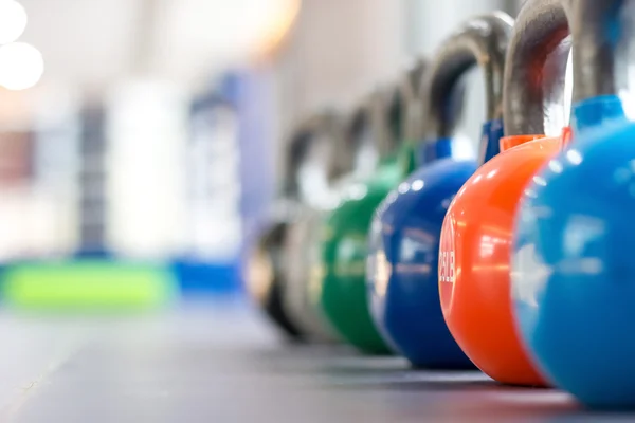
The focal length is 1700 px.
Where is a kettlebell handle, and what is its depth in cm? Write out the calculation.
Position in the image: (457, 63)
Opposite edges: (424, 139), (502, 13)
Size in pixels = √((502 − 424)² + (139 − 13)²) = 148 px
True size ≈ 10.4 cm
Depth = focal length × true size ÷ size in pixels = 1700 × 10.4 ÷ 148 = 119.5 cm
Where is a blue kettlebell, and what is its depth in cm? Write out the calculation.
Position in the image: (431, 200)
Opposite edges: (396, 349), (482, 16)
Size in pixels = √((482 − 396)² + (349 − 16)²) = 344 px
True size ≈ 23.7 cm
Depth = focal length × true size ÷ size in pixels = 1700 × 23.7 ÷ 344 = 117.1 cm
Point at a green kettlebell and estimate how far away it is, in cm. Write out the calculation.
Position in the image: (362, 209)
Opposite edges: (341, 336), (417, 63)
Size in pixels = √((417 − 341)² + (336 − 63)²) = 283 px
True size ≈ 23.3 cm
Depth = focal length × true size ÷ size in pixels = 1700 × 23.3 ÷ 283 = 140.0 cm
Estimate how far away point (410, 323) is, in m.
1.170
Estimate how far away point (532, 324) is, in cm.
90.2
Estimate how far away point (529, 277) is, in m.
0.902
